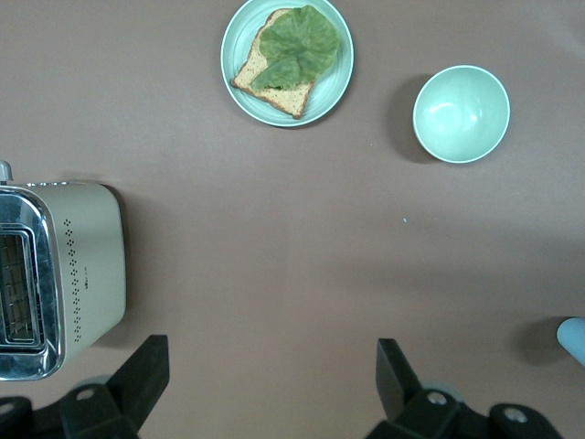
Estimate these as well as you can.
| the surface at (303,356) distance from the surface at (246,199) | 29 cm. |
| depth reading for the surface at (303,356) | 62 cm. |
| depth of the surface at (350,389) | 63 cm. |
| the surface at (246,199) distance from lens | 59 cm. |
